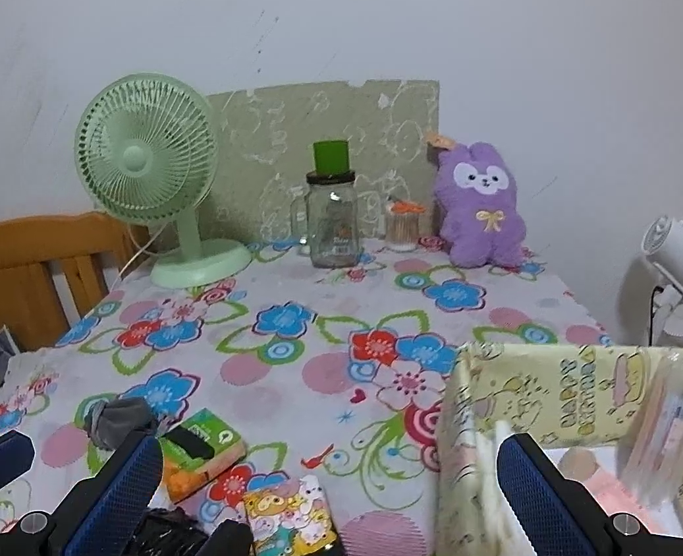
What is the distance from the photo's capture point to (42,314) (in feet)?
2.61

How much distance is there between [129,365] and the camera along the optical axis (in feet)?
1.33

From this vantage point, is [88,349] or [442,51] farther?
[442,51]

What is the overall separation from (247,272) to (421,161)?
352mm

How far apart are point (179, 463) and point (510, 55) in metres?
0.75

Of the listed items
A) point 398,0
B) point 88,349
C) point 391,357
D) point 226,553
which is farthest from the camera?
point 398,0

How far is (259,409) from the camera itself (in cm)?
33.5

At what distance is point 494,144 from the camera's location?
65.9cm

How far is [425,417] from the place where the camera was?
0.32 metres

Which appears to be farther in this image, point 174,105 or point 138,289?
point 138,289

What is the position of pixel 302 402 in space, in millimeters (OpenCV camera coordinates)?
(-34, 109, 343)

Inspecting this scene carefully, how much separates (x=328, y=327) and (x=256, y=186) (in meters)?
0.37

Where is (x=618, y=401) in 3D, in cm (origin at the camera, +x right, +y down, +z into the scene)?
(19.6, 8.1, 22.7)

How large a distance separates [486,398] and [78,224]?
0.80m

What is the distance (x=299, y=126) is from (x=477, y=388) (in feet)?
1.85

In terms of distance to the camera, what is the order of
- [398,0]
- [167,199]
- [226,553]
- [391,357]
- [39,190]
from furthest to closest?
[39,190]
[398,0]
[167,199]
[391,357]
[226,553]

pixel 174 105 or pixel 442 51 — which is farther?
pixel 442 51

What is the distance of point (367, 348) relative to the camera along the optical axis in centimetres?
41.4

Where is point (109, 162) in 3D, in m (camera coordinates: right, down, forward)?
(-0.304, -0.161, 0.462)

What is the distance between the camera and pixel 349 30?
0.59 m

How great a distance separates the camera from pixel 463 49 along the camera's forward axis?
0.59 m

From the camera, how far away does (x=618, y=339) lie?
800 millimetres

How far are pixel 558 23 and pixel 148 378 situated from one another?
84.2 centimetres
